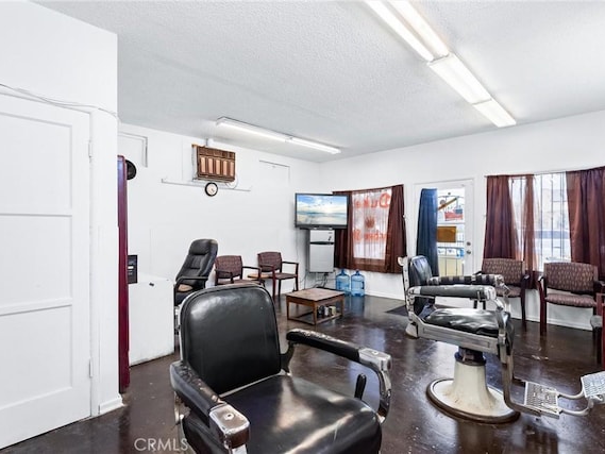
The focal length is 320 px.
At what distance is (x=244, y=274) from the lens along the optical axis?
221 inches

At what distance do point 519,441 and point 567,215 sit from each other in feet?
11.3

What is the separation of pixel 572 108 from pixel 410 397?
3.92 m

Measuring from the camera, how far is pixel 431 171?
5.45 m

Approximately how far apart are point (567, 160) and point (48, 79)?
5522 mm

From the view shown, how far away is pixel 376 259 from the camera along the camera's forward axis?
6107mm

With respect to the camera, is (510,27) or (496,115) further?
(496,115)

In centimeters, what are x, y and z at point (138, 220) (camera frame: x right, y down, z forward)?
(-233, -9, 447)

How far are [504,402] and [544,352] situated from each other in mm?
1542

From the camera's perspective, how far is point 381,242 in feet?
20.0

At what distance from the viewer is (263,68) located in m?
2.87

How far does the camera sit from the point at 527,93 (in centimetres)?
346

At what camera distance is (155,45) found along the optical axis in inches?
97.6

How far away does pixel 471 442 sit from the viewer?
1923mm

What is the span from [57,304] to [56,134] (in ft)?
3.58

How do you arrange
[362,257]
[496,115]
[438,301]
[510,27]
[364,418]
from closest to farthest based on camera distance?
[364,418]
[510,27]
[496,115]
[438,301]
[362,257]

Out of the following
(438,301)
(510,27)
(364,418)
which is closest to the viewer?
(364,418)

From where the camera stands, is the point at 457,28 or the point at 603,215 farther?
the point at 603,215

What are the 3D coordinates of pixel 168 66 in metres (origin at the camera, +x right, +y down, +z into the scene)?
(-1.20, -1.43, 2.82)

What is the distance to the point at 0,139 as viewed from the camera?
1.81m

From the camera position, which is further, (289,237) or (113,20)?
(289,237)

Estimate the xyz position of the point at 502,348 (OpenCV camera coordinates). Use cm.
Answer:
(124, 76, 203)

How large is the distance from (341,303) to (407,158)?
113 inches
